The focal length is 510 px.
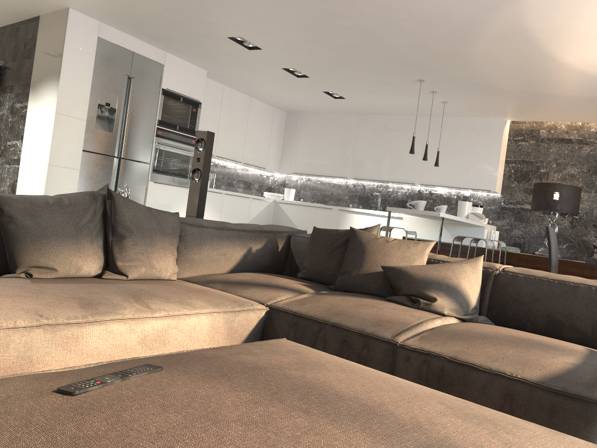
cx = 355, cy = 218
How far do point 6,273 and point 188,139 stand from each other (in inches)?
187

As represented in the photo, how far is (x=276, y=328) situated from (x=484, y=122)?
19.0 ft

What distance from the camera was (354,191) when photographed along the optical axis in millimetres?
8441

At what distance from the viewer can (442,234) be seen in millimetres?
7019

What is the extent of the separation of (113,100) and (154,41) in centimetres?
81

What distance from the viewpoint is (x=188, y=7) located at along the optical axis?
4.59 meters

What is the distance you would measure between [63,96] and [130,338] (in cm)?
425

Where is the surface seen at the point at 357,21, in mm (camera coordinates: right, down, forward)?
(21, -1690, 4402)

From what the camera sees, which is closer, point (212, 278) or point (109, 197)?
point (109, 197)

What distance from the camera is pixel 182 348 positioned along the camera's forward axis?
186cm

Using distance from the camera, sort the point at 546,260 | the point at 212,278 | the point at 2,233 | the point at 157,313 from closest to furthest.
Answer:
the point at 157,313
the point at 2,233
the point at 212,278
the point at 546,260

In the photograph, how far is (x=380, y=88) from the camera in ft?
21.1

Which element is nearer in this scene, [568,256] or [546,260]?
[546,260]

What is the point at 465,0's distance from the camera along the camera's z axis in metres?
3.74

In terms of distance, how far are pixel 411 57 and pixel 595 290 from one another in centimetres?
352

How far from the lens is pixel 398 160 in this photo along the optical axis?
7.77 metres

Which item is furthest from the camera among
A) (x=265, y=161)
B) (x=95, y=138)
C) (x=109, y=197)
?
(x=265, y=161)

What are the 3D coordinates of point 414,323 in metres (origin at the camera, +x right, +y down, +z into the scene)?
(0.23, 0.41, 2.03)

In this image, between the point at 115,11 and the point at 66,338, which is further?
the point at 115,11

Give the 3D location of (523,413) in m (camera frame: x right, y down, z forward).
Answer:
(0.50, 0.58, 1.52)

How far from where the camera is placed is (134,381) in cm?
99

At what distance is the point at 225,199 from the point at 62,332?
19.2ft

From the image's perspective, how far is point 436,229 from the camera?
7061 millimetres
